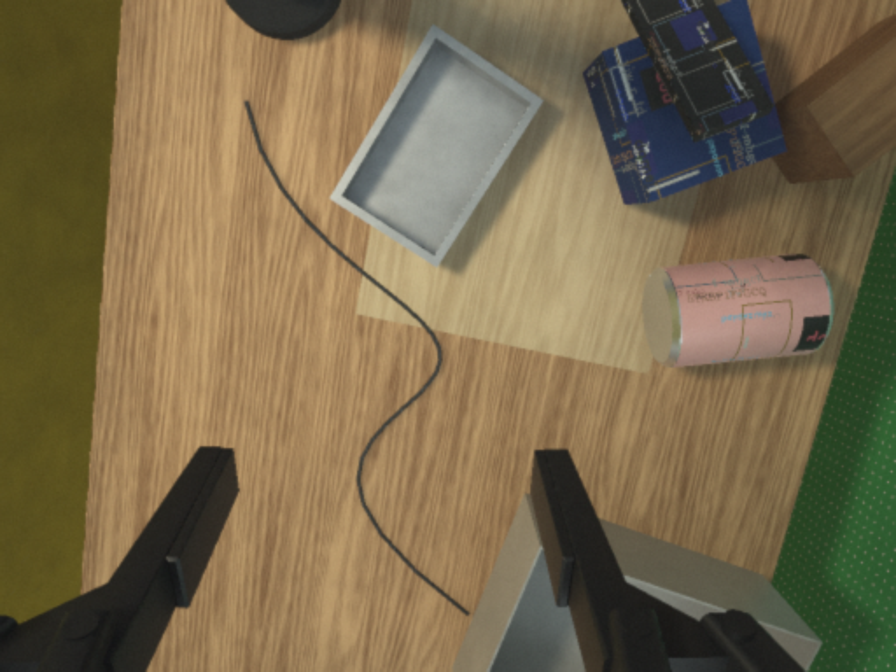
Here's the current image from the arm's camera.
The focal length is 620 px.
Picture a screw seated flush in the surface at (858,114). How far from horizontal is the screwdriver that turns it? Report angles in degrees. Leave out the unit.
90

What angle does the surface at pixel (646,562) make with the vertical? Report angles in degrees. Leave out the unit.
0

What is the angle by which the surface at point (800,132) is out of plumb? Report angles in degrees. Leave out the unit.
0

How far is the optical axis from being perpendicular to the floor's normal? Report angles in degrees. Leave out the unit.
79

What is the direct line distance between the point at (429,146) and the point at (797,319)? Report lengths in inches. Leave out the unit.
11.3

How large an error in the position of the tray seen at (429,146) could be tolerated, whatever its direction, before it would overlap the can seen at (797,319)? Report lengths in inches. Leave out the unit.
5.3

